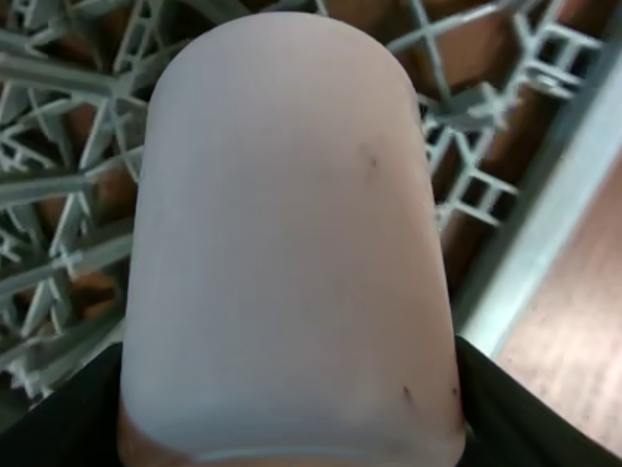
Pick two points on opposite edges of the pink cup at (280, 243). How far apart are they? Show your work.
Real size ≈ 5.8 cm
Edges: (133, 243), (439, 243)
Size in the image = 439 - 133 = 306 px
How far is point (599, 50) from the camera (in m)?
0.191
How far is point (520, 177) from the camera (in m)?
0.210
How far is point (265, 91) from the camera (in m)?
0.087
